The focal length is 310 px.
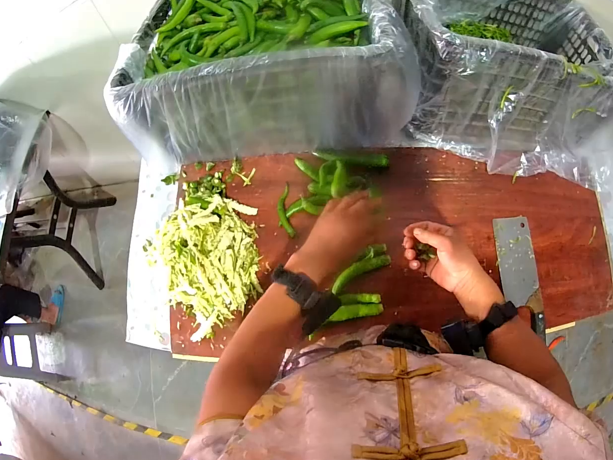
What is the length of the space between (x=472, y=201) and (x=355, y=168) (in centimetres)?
24.2

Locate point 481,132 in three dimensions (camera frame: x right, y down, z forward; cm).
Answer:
(36.6, -21.1, 55.0)

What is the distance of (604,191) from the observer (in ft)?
1.569

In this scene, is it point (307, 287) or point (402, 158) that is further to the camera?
point (402, 158)

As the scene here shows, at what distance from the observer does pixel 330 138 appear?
0.535 m

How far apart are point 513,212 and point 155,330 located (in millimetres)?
762

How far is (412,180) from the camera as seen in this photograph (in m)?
0.561

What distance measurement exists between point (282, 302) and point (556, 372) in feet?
1.202

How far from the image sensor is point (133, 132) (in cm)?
45.1

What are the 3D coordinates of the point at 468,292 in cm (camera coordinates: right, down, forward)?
(20.7, 8.1, 35.0)

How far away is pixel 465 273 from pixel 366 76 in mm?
299

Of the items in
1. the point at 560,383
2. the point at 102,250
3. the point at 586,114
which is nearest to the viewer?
the point at 560,383

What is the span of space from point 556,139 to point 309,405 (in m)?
0.688

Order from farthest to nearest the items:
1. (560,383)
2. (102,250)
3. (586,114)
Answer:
(102,250) > (586,114) > (560,383)

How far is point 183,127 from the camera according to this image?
18.44 inches

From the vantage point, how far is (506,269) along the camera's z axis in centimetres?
48.7

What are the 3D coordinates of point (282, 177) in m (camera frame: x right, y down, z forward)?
(-0.048, -0.102, 0.591)

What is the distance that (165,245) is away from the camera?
0.514 m

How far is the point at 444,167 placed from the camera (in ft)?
1.839

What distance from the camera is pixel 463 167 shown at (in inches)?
21.85

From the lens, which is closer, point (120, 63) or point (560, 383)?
point (560, 383)

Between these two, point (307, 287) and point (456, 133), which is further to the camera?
point (456, 133)

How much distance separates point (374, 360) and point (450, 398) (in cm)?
10.6
